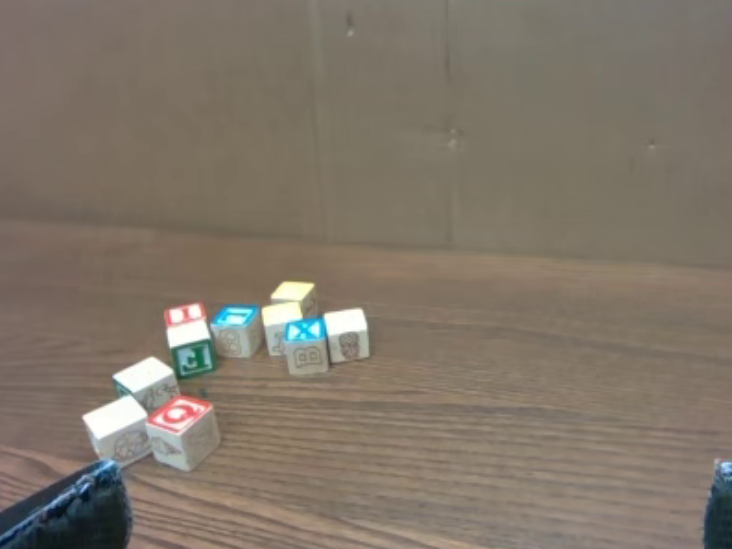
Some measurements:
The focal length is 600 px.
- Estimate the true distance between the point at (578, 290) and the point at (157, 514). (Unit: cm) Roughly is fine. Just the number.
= 39
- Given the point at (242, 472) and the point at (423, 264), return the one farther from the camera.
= point at (423, 264)
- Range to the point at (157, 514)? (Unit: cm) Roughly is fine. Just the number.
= 34
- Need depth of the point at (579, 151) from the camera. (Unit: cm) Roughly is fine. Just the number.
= 56
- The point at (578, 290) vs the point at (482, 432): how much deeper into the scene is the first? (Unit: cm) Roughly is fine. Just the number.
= 16
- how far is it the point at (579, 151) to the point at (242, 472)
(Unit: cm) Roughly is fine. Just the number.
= 41
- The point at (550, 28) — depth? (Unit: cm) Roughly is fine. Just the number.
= 53
